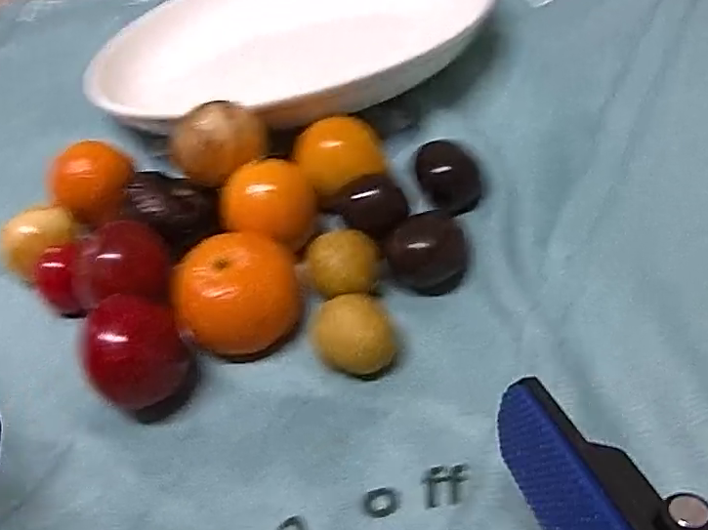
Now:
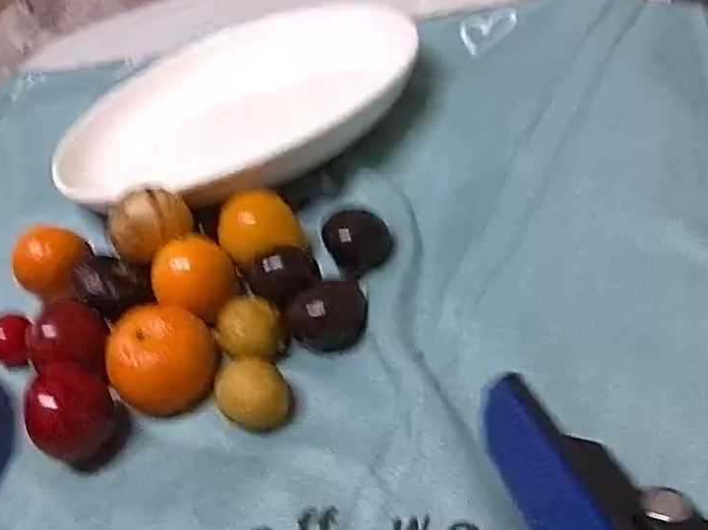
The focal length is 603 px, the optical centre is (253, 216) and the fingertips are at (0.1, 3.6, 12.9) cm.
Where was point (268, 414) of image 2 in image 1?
[377, 357]
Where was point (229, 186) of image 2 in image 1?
[304, 110]
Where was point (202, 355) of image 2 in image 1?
[289, 290]
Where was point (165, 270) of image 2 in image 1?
[241, 194]
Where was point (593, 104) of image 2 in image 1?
[675, 66]
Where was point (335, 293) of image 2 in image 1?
[440, 228]
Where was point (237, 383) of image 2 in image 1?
[344, 320]
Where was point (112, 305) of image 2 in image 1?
[178, 230]
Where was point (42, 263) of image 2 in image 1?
[86, 181]
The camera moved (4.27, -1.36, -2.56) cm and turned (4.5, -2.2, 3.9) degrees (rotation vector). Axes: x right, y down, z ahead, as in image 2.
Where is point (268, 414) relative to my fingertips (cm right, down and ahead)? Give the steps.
Match in image 1: (377, 357)
Lens distortion: small
Without the rotation = (377, 357) rotated by (-4.5, 2.2, -3.9) degrees = (416, 400)
Shift in x = 416 − 268 = 148 px
Pixels from centre = 416 − 253 = 163 px
Depth = (focal length × move right − pixels from centre × move ahead) / shift = (603 × 4.27 − 163 × (-2.56)) / 148 = (2574.81 − (-417.28)) / 148 = 2992.09 / 148 = 20.2 cm
Right of the camera ≈ 0.5 cm
Down from the camera ≈ 6.9 cm
From the fingertips = (right, down, depth) − fingertips = (0.5, 6.9, 20.2) − (0.1, 3.6, 12.9) = (0.4, 3.3, 7.3) cm
Between the fingers? no
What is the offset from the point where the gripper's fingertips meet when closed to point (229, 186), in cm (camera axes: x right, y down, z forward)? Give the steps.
Match in image 1: (304, 110)
Lens distortion: small
Without the rotation = (304, 110) rotated by (-4.5, 2.2, -3.9) degrees = (321, 154)
Shift in x = 321 − 229 = 92 px
Pixels from centre = 321 − 253 = 68 px
Depth = (focal length × move right − pixels from centre × move ahead) / shift = (603 × 4.27 − 68 × (-2.56)) / 92 = (2574.81 − (-174.08)) / 92 = 2748.89 / 92 = 29.9 cm
Right of the camera = (x − centre x) × depth / focal length = (229 − 253) × 29.9 / 603 = -1.2 cm
Down from the camera = (y − centre y) × depth / focal length = (186 − 216) × 29.9 / 603 = -1.5 cm
From the fingertips = (right, down, depth) − fingertips = (-1.2, -1.5, 29.9) − (0.1, 3.6, 12.9) = (-1.3, -5.1, 17.0) cm
Between the fingers? no
